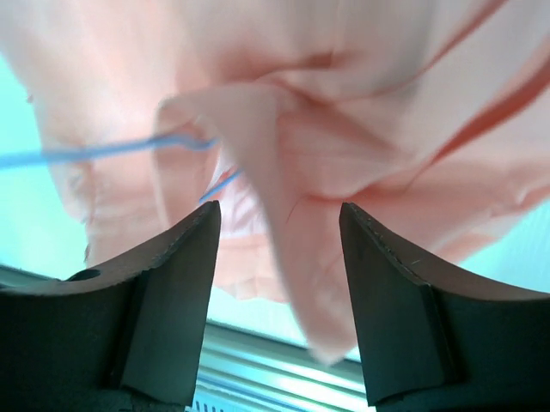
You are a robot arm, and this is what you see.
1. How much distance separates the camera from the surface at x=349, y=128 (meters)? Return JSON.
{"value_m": 0.209}
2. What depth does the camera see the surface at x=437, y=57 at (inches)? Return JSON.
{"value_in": 7.4}
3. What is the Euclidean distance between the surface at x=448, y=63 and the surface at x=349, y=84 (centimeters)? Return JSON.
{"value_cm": 5.7}
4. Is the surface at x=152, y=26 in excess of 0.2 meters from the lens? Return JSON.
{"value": true}
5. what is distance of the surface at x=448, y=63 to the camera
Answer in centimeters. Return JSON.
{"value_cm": 18.4}
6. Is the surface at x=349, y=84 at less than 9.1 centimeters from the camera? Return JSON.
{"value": false}
